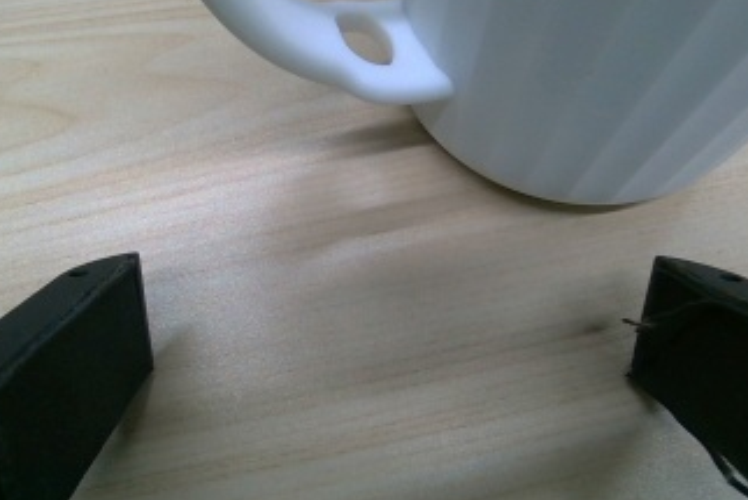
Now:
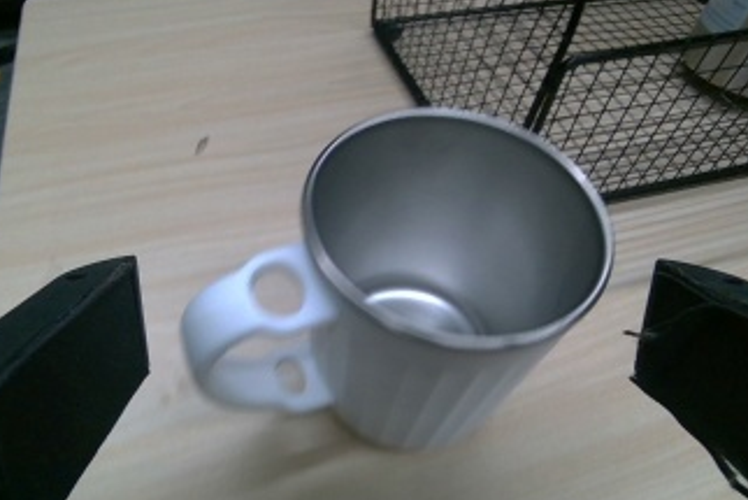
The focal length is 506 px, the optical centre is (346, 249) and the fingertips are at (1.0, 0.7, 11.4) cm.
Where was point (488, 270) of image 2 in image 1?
out of view
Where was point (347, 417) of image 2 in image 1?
[463, 151]
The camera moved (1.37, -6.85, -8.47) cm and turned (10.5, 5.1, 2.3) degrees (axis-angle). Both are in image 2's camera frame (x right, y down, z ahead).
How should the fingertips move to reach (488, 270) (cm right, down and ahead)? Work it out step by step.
Same point in image 1: out of view, so can't triangulate
Depth ~ 19.8 cm
Right of the camera = (x - centre x) * depth / focal length = (488 - 346) * 19.8 / 506 = 5.6 cm
Down from the camera = (y - centre y) * depth / focal length = (270 - 249) * 19.8 / 506 = 0.8 cm
Offset = (right, down, depth) - fingertips = (5.6, 0.8, 19.8) - (1.0, 0.7, 11.4) = (4.6, 0.1, 8.4) cm
If I closed now, would that point be between the fingertips? no
